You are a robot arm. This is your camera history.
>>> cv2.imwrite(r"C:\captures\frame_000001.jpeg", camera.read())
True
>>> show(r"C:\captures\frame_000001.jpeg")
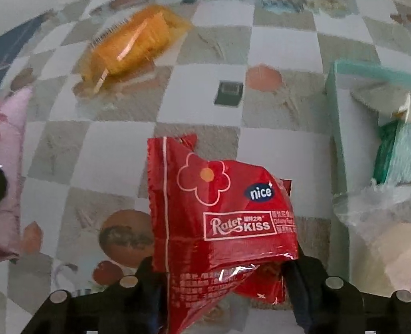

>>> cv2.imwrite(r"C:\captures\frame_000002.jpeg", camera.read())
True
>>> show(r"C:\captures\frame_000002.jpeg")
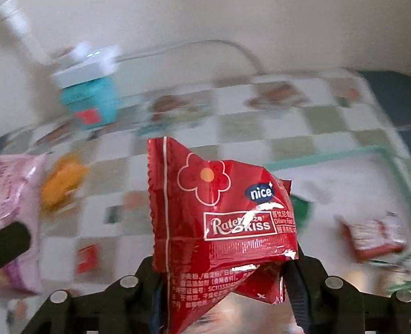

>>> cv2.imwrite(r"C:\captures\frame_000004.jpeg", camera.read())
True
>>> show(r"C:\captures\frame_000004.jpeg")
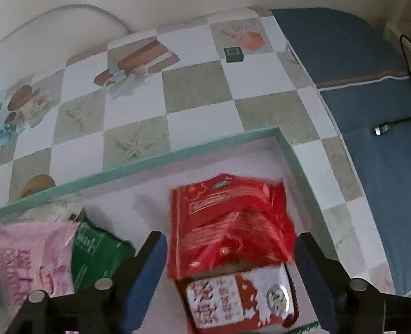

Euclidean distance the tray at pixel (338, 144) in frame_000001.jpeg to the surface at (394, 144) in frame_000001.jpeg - 39 mm
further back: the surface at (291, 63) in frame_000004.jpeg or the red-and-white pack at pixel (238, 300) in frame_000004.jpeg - the surface at (291, 63) in frame_000004.jpeg
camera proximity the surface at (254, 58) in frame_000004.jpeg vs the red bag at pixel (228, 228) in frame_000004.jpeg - the red bag at pixel (228, 228) in frame_000004.jpeg
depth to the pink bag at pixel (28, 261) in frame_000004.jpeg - 104 mm
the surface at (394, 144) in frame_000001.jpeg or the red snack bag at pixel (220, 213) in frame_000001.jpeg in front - the red snack bag at pixel (220, 213) in frame_000001.jpeg
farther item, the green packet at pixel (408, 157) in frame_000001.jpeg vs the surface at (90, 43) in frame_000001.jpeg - the surface at (90, 43) in frame_000001.jpeg
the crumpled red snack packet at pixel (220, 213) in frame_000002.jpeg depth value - 81 mm
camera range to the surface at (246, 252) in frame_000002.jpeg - 78 mm
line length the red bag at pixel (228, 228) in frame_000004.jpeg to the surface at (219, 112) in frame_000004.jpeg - 121 mm
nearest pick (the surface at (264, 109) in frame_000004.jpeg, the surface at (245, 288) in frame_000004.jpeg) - the surface at (245, 288) in frame_000004.jpeg
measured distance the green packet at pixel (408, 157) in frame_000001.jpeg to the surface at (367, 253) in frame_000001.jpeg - 73 mm
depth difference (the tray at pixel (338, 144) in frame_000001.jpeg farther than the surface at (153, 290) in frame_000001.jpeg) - 65 mm
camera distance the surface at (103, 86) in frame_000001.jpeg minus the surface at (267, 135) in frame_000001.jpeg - 48 mm
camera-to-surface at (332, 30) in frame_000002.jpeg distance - 353 mm
